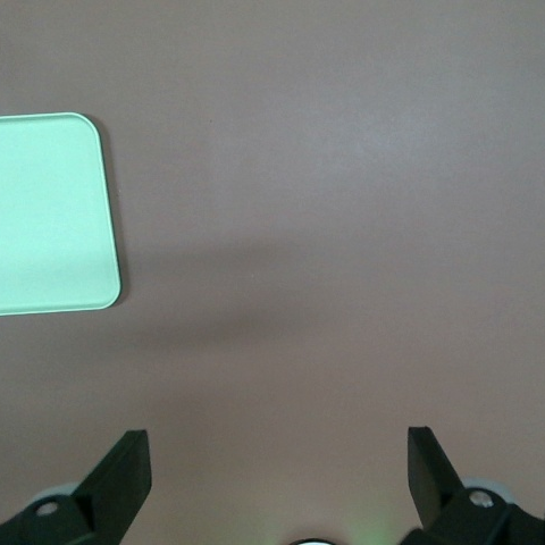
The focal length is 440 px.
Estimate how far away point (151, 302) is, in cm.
63.0
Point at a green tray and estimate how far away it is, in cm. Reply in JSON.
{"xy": [28, 246], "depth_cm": 60.7}
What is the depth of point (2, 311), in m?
0.625
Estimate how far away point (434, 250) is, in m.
0.621
